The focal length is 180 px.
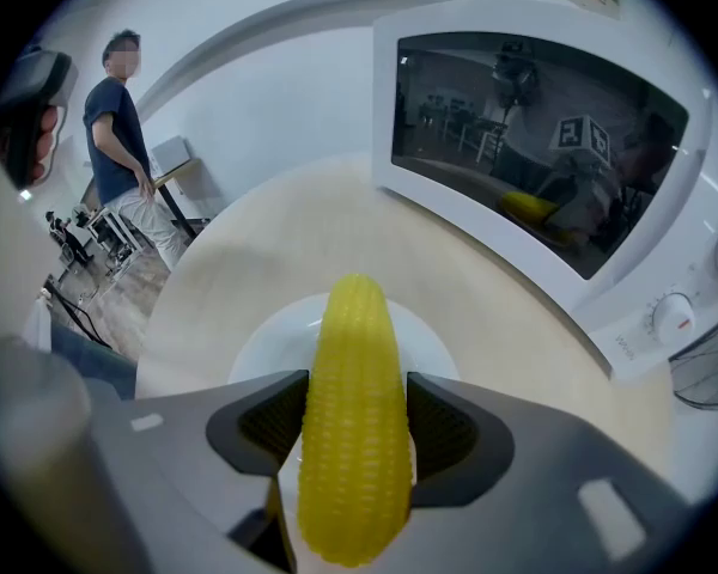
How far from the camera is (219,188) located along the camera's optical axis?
1279mm

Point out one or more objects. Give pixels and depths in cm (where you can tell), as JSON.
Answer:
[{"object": "yellow corn cob", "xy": [352, 429], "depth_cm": 6.5}, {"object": "white microwave", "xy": [539, 166]}, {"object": "small white plate", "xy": [259, 340], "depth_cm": 12.0}]

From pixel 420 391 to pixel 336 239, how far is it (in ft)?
0.575

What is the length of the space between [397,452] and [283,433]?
51 millimetres

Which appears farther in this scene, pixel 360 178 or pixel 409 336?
pixel 360 178

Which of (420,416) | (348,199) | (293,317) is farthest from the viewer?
(348,199)

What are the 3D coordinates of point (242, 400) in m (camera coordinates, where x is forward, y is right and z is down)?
(0.053, -0.043, 0.041)

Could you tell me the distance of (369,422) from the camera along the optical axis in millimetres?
67

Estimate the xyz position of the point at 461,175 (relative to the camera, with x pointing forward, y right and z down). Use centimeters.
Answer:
(16.3, 11.1, -12.1)

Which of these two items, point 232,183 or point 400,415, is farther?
point 232,183

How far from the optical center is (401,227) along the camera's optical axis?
0.219 meters

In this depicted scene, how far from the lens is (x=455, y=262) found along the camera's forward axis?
0.594ft

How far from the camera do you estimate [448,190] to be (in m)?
0.184

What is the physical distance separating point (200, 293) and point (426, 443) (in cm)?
23.1

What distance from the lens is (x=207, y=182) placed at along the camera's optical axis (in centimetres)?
123.9

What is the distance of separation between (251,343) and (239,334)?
0.026m

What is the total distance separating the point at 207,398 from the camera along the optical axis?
48 mm

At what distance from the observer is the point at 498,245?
0.163 metres
